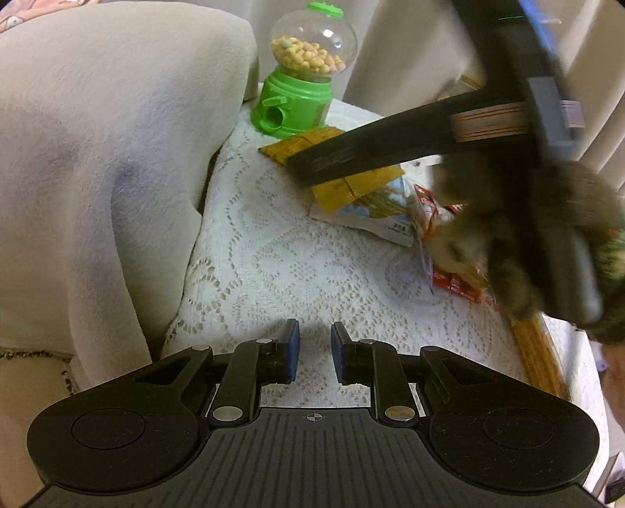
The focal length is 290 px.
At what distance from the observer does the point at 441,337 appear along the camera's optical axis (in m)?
0.214

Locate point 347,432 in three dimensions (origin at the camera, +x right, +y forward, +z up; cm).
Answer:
(0.7, 5.5, -3.8)

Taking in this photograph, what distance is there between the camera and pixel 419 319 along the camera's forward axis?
216 millimetres

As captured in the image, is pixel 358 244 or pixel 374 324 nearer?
pixel 374 324

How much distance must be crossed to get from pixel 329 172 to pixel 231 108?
14.3cm

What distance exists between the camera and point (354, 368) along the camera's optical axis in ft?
0.325

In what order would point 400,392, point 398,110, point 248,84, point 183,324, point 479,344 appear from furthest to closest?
point 398,110
point 248,84
point 479,344
point 183,324
point 400,392

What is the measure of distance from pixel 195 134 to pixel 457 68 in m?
0.445

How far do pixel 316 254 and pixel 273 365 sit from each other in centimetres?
12.9

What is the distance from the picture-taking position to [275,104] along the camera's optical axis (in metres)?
0.253

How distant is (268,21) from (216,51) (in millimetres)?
261

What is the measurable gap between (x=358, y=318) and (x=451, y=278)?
0.100m

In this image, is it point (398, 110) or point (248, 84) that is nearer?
point (248, 84)

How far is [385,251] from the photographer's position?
9.46 inches

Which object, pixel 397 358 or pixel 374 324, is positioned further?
pixel 374 324

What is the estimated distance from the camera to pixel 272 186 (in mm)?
239

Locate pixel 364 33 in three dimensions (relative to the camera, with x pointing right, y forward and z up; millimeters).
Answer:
(71, 332, 334)

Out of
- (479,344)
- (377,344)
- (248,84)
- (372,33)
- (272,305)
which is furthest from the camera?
(372,33)

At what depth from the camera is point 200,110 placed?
0.452 feet

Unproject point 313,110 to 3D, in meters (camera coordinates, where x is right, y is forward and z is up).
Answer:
(-0.004, 0.267, 0.151)

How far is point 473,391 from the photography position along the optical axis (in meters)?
0.063

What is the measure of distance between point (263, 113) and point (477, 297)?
0.911 feet

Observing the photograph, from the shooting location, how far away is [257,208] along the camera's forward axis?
0.220m
